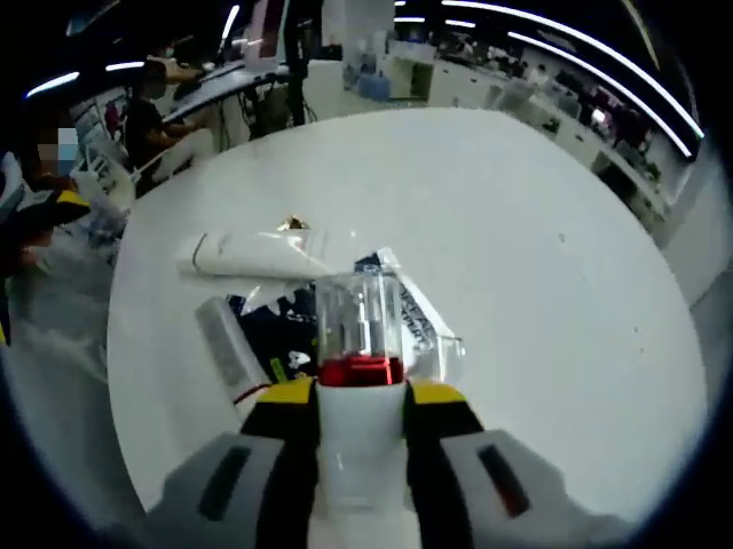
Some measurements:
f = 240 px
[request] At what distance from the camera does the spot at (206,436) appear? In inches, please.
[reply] 4.9 in
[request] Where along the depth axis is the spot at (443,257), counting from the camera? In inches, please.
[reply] 8.9 in
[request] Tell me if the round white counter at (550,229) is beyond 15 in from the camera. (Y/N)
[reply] N
